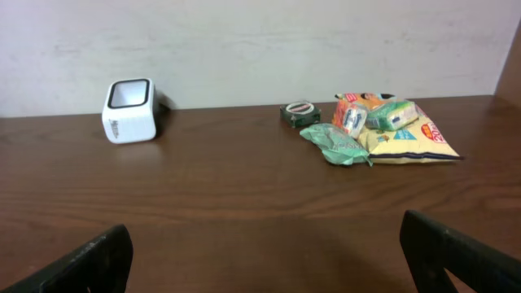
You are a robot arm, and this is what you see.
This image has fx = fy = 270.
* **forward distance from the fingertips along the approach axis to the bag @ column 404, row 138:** 27.7cm.
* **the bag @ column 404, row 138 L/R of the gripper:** Right.
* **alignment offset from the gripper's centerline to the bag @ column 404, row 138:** Right by 20.9cm, down by 7.7cm.
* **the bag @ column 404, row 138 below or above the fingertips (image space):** Above.
